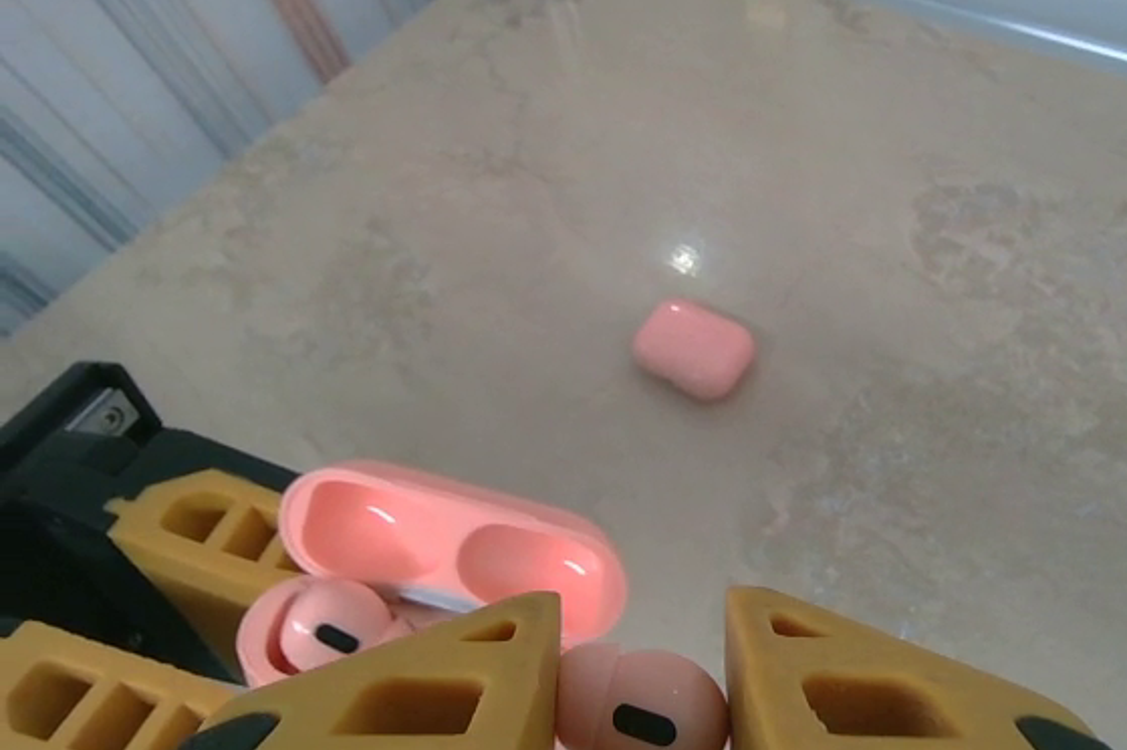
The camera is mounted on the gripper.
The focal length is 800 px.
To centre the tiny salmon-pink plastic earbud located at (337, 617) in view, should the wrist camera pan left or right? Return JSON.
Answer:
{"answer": "left"}
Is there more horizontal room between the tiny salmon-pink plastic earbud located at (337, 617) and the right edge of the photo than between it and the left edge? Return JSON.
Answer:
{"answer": "yes"}
